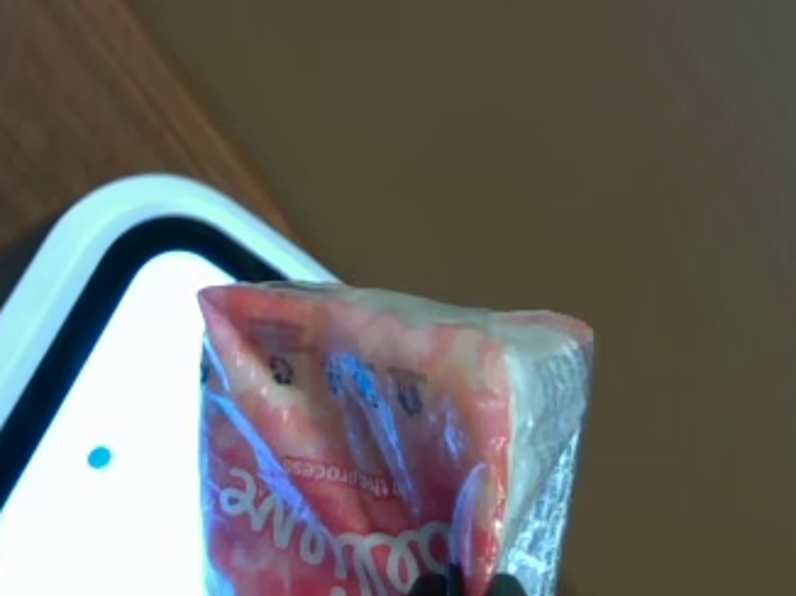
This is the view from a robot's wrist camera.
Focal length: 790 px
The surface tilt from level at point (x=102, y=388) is 17 degrees.
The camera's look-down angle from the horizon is 37 degrees.
